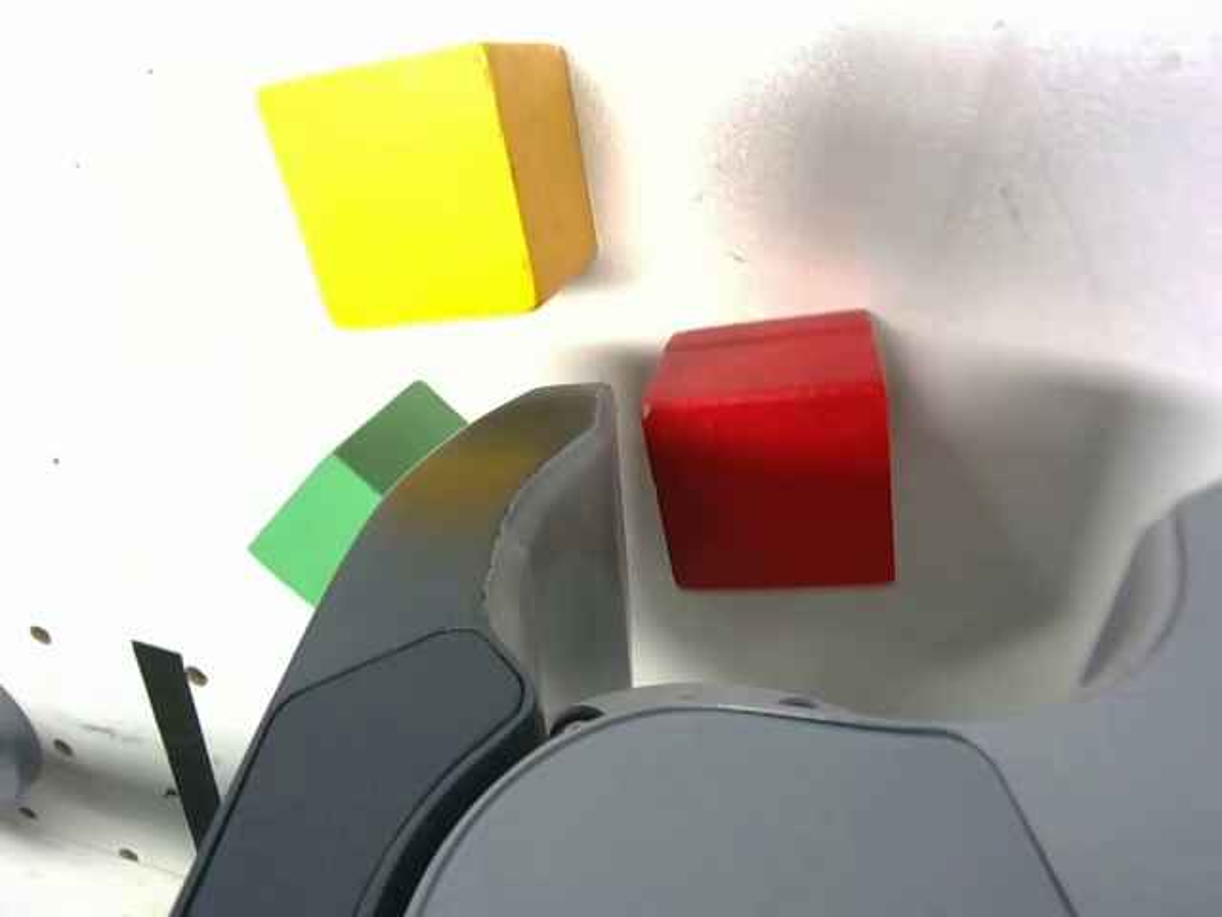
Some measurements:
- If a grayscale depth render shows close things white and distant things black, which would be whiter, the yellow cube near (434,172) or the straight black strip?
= the yellow cube
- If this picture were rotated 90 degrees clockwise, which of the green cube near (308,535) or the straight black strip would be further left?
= the straight black strip
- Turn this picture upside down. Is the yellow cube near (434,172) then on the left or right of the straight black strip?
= left
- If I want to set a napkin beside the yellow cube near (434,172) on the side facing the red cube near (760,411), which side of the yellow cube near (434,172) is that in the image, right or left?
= right
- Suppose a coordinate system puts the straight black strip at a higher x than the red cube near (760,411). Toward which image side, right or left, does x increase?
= left
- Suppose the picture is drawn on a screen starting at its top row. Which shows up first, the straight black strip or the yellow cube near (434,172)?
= the yellow cube
